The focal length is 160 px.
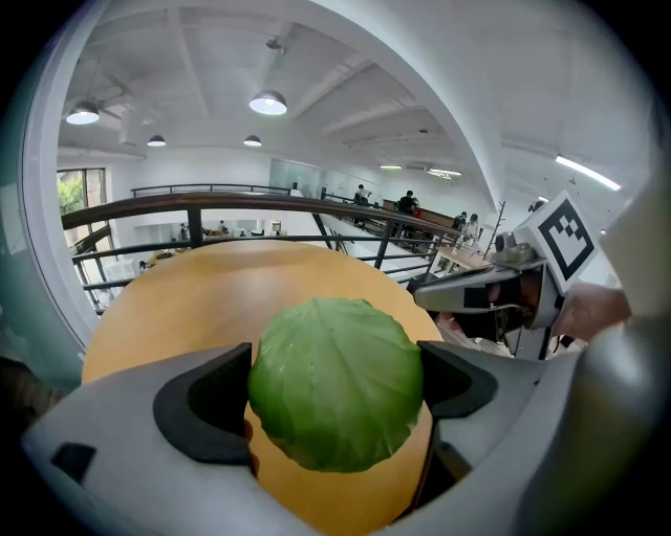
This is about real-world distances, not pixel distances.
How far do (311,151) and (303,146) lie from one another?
0.402m

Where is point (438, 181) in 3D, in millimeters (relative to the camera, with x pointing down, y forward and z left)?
(-3335, 5120, -4087)

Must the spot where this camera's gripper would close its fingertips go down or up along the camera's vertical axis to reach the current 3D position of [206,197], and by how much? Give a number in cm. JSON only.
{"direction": "up", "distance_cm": 36.3}

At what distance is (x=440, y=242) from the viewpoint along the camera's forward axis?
6.515 ft

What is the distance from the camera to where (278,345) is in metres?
0.078

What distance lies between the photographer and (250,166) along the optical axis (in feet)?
15.754

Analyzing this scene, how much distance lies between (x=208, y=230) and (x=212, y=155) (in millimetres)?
2611

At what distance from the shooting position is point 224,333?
0.910 ft

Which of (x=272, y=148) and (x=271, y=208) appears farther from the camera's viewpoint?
(x=272, y=148)

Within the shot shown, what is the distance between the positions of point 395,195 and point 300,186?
4212mm

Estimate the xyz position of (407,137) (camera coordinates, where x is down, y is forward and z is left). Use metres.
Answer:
(-4.028, 3.871, -2.267)

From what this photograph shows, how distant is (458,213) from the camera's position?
194.33 inches

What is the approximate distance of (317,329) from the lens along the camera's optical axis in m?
0.082

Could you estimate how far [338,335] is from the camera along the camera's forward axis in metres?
0.080

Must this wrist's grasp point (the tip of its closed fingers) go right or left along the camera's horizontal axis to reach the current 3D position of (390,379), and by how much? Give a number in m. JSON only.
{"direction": "right", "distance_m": 0.020}

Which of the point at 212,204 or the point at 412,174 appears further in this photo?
the point at 412,174

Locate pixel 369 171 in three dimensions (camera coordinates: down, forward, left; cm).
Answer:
(-443.4, 661.7, -162.4)

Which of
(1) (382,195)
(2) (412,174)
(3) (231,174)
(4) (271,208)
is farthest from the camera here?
(1) (382,195)

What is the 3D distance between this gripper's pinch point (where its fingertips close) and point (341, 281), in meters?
0.454

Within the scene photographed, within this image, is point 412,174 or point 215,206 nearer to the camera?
point 215,206

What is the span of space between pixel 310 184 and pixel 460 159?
5556mm

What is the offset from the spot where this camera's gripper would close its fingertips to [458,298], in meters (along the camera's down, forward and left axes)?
(-0.022, 0.017, -0.110)

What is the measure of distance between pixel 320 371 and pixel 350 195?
783.6 cm

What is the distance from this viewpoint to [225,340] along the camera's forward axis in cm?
26.4

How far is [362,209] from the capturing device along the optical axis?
1043 mm

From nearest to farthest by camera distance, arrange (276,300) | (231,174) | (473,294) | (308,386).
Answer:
1. (308,386)
2. (473,294)
3. (276,300)
4. (231,174)

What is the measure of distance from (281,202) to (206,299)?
0.588 metres
